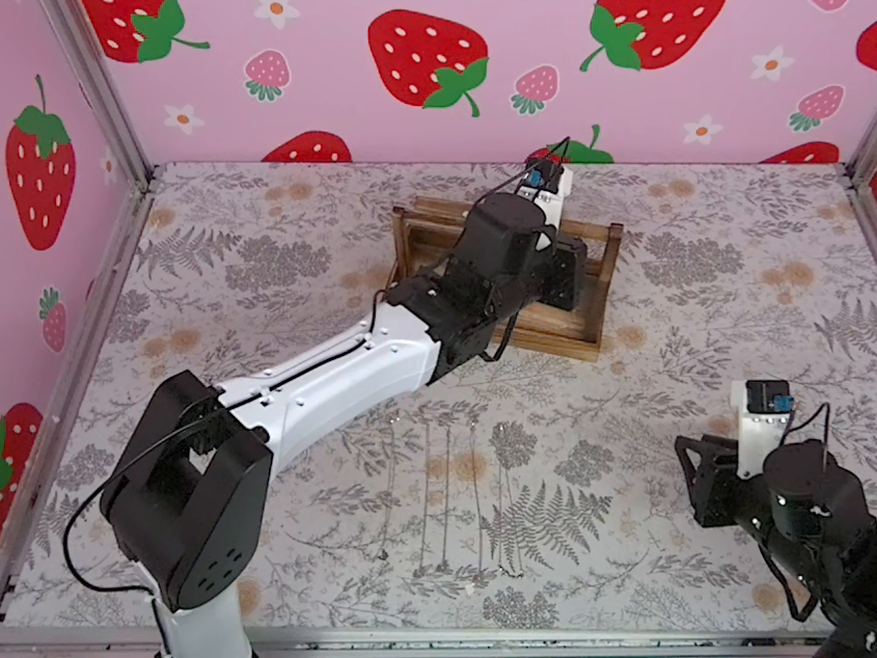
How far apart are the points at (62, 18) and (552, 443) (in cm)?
85.1
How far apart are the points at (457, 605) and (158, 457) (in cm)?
46.6
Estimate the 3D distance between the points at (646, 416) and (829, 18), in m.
0.613
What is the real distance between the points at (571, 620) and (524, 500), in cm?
13.6
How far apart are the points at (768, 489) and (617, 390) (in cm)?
38.4
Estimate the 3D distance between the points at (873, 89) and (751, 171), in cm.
21.0
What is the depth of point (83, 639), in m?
0.819
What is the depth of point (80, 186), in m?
1.093
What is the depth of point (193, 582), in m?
0.466
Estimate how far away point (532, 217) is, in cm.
65.7
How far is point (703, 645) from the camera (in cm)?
82.0
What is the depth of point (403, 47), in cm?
110.9
